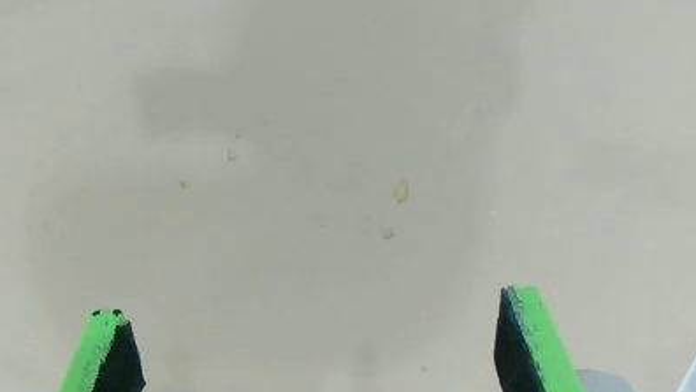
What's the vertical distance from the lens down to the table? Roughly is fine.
Approx. 26 cm
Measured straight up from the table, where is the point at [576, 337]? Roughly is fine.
Approx. 0 cm
